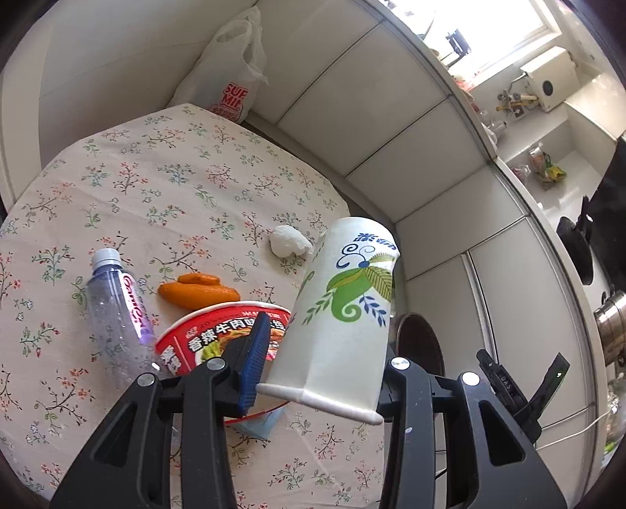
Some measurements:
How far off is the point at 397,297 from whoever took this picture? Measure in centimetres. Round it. 102
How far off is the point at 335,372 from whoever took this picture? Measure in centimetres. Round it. 7
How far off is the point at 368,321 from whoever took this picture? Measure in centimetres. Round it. 8
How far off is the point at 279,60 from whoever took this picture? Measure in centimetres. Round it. 67
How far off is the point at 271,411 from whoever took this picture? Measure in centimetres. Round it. 21
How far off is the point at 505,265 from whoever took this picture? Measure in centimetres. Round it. 65
